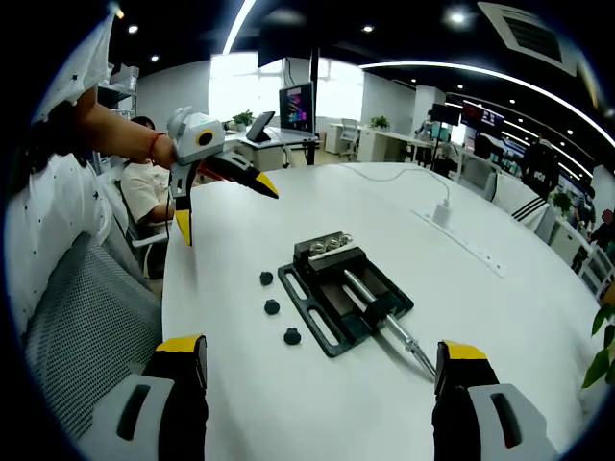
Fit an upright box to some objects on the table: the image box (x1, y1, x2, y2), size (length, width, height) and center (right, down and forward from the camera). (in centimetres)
black knob: [283, 328, 301, 345]; [1.5, 1.3, 1.5]; [-1.8, 11.5, 19.6] cm

